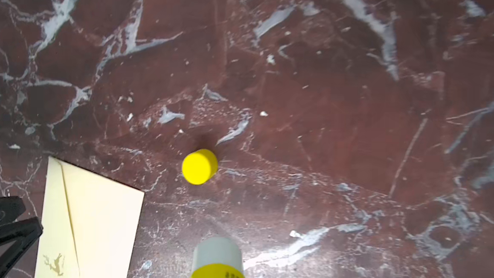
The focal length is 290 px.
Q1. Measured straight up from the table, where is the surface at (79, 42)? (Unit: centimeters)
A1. Its height is 0.0 cm.

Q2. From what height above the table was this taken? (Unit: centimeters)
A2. It's 23.6 cm up.

